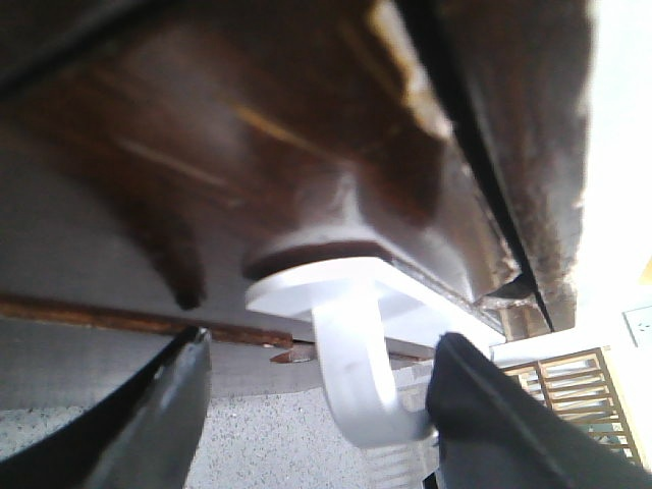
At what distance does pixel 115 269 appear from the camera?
0.083 m

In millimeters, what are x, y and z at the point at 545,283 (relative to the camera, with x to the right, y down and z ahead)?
(71, 19, 163)

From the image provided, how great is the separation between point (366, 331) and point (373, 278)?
0.015 m

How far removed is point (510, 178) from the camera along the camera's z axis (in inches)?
3.11

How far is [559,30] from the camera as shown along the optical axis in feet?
0.162

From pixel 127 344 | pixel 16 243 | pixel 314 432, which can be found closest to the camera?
pixel 16 243

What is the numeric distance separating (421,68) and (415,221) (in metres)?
0.041

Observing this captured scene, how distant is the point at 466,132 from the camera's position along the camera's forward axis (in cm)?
6.3

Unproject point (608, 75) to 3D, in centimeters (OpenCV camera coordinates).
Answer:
(3.6, -1.9, 6.4)

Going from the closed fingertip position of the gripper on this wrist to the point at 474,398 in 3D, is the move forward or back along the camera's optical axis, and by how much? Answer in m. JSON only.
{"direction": "back", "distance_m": 0.025}

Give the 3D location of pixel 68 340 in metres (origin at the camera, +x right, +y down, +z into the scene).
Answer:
(-0.056, 0.025, 0.110)

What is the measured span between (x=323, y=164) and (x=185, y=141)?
1.7 cm

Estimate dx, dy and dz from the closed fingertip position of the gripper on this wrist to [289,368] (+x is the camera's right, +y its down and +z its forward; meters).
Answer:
(-0.016, 0.032, 0.112)

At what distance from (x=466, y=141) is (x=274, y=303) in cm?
5.4

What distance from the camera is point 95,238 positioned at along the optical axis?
0.071 metres

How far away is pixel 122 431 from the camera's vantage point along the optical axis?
7.3cm

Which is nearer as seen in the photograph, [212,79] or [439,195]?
[212,79]

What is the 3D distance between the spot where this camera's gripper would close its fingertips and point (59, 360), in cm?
6.6

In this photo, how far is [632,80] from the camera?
0.067m

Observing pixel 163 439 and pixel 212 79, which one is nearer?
pixel 212 79

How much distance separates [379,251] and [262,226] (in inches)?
1.16

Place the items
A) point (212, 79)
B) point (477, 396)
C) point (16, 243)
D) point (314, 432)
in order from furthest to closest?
point (314, 432) > point (477, 396) > point (16, 243) > point (212, 79)

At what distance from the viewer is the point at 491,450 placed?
0.277 ft

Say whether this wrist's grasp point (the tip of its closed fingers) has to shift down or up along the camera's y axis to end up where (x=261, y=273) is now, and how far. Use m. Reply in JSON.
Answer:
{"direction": "up", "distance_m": 0.023}

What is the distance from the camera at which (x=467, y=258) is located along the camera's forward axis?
0.115 meters

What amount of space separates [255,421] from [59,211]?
0.323 meters

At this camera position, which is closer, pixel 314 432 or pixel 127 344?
pixel 127 344
